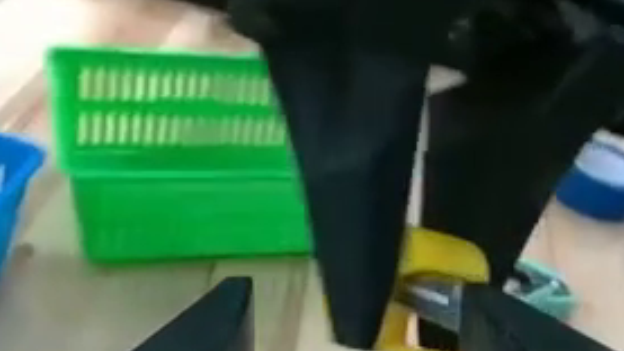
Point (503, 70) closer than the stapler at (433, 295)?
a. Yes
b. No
b

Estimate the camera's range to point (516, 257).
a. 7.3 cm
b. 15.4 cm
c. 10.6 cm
b

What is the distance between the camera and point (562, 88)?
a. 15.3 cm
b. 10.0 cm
a

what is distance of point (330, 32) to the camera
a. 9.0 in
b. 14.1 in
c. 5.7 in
c

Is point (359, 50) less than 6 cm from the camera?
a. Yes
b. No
b

